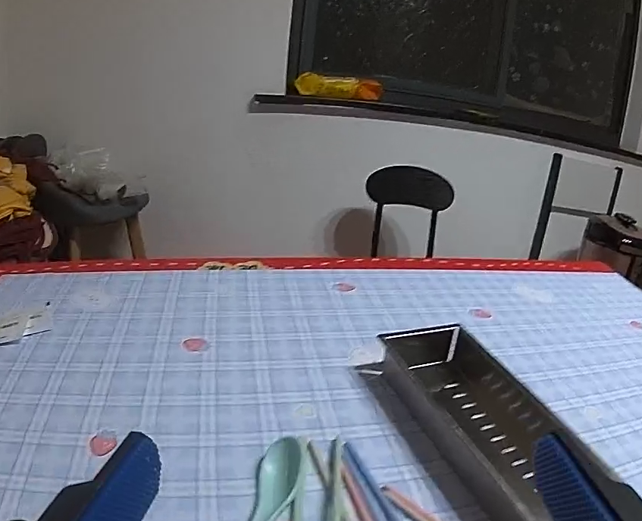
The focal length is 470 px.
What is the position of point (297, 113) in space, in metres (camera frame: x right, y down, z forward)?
(-0.071, -0.427, 1.308)

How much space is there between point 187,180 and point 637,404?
1.23m

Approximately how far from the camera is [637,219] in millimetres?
1680

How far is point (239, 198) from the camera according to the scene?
54.02 inches

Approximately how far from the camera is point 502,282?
67.9 cm

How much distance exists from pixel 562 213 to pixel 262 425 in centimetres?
158.7

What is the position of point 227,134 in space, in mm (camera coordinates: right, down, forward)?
(-270, -365, 1294)

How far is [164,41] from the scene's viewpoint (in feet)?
3.79

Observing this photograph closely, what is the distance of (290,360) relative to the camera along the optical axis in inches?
17.95

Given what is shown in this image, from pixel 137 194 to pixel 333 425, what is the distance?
0.89 metres

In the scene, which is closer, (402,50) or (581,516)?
(581,516)

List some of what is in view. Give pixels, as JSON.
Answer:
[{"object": "tray", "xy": [480, 428]}]

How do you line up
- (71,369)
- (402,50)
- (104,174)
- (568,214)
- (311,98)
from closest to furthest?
(71,369) → (104,174) → (311,98) → (402,50) → (568,214)

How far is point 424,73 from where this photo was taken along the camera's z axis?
1.44 m

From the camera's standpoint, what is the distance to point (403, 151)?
4.629ft

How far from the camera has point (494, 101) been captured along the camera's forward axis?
4.969ft

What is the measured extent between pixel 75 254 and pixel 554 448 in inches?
46.52

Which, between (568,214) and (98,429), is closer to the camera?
(98,429)
